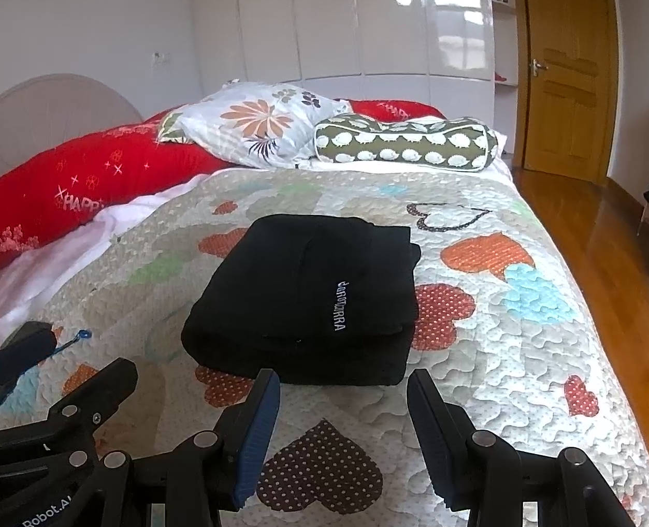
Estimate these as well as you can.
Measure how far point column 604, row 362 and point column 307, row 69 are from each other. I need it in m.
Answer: approx. 2.270m
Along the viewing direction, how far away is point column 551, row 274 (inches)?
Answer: approx. 12.1in
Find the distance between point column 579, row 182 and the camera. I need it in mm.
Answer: approx. 2103mm
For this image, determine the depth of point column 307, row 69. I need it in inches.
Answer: approx. 75.8in
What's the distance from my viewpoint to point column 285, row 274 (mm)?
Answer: approx. 283mm
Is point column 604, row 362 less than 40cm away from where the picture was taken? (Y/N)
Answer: Y
